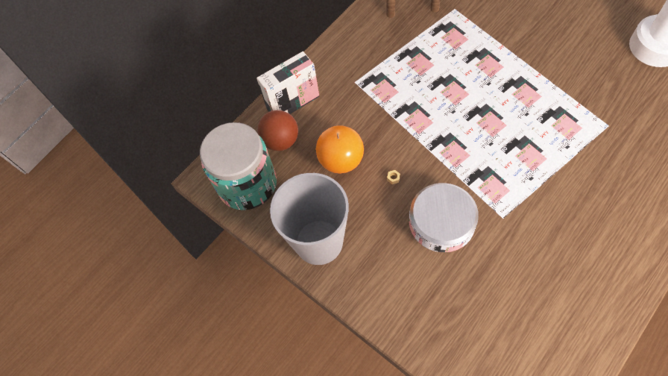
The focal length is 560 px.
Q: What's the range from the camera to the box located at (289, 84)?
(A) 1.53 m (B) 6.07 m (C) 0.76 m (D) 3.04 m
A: (C)
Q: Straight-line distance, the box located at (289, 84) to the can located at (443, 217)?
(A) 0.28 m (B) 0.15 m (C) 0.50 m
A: (A)
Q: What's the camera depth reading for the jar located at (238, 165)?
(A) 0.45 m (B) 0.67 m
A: (B)
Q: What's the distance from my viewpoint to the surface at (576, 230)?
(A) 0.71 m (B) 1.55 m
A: (A)
